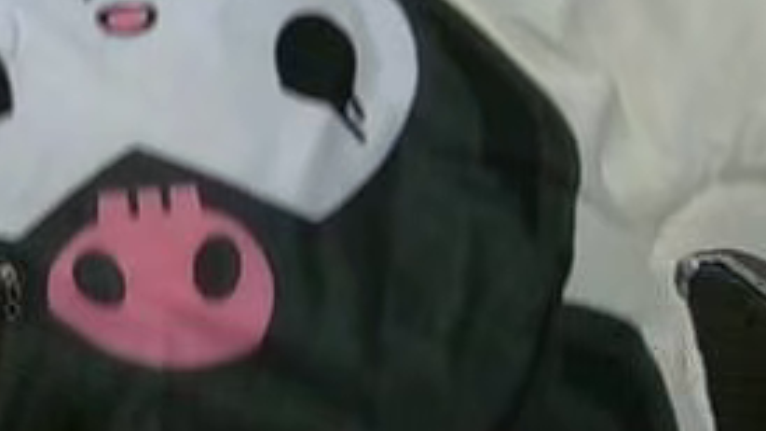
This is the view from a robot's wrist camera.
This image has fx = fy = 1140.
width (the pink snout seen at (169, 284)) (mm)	35
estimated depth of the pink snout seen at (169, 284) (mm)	197
